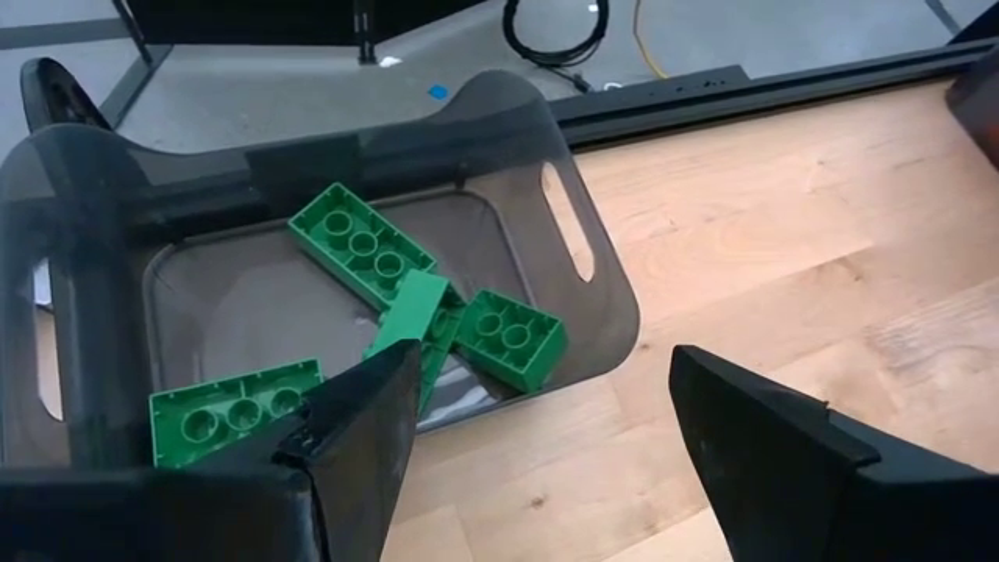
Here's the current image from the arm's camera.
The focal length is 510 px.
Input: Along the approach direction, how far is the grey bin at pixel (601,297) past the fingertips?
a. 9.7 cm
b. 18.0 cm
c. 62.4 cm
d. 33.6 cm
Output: a
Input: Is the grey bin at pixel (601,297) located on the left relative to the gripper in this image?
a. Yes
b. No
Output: b
